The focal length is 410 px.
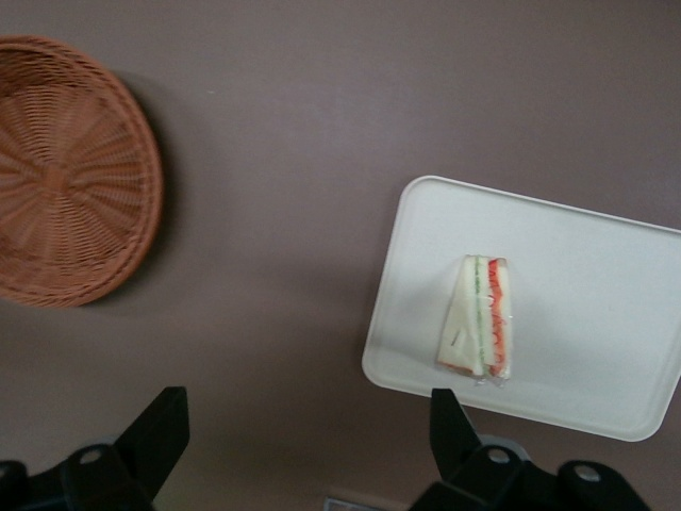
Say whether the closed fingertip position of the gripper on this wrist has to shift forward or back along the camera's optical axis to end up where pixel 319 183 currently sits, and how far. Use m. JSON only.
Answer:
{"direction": "forward", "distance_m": 0.320}

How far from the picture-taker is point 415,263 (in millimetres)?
492

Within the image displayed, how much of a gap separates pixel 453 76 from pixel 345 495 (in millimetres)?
542

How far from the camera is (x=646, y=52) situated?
440mm

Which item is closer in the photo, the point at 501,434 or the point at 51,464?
the point at 501,434

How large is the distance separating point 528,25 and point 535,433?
483 millimetres

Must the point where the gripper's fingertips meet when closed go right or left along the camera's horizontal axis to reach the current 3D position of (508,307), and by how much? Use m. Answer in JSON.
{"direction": "right", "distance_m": 0.193}

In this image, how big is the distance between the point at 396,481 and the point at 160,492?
0.325 meters

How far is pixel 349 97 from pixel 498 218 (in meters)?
0.220

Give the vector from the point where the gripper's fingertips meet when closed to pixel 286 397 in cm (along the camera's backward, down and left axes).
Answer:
(-36.9, 12.4, 6.1)

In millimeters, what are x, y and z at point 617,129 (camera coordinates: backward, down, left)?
(-454, -146, -304)

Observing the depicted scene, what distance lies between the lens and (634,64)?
0.442 m

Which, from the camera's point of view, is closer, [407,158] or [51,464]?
[407,158]

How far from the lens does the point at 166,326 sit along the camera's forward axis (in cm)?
52.4

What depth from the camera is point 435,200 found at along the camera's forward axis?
1.569 ft

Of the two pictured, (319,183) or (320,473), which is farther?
(320,473)

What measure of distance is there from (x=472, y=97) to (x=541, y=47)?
0.286 ft

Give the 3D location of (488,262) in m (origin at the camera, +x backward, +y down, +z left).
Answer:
(-0.483, 0.002, -0.171)

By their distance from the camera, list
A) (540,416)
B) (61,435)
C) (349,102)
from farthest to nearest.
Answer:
(61,435) → (540,416) → (349,102)

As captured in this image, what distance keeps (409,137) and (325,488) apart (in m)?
0.463

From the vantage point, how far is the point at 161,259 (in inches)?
20.04

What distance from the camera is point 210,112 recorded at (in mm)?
476

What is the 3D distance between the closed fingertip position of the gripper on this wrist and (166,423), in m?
0.055

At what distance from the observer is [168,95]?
47.5cm

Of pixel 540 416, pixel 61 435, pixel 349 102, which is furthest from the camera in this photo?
pixel 61 435

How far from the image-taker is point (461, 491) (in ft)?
0.278

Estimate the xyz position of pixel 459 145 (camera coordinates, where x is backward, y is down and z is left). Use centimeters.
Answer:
(-46.7, -13.1, -13.1)
